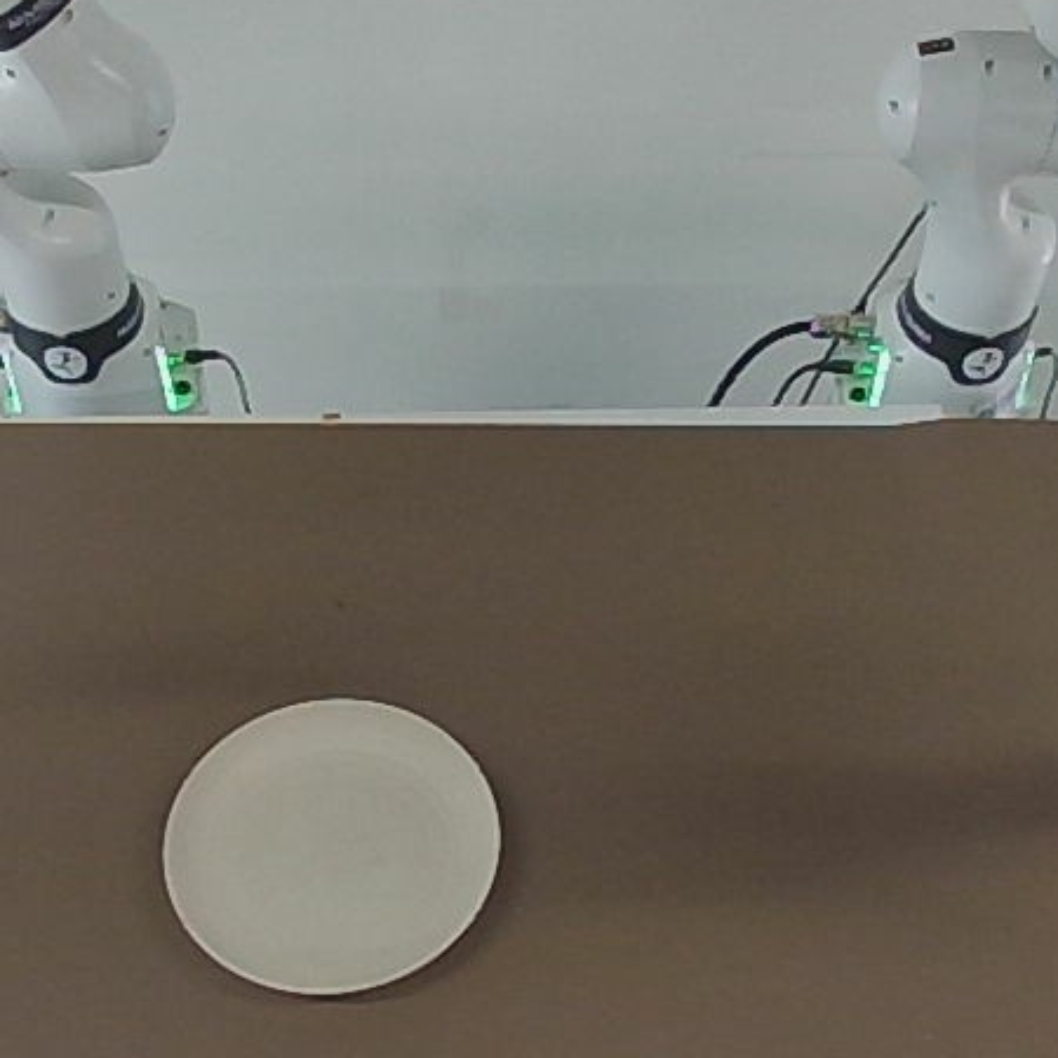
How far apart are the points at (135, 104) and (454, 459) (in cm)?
36.6
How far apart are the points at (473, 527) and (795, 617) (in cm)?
26.9
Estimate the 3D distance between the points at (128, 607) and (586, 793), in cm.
39.0
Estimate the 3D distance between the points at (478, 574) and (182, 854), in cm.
33.2
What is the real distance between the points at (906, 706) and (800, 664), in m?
0.085
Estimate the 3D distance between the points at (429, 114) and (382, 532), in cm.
75.8
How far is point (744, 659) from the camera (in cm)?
110.4
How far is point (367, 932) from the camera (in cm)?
95.7
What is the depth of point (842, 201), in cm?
181.5
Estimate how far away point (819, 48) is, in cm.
164.7
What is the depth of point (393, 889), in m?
0.974
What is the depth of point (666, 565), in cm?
116.0
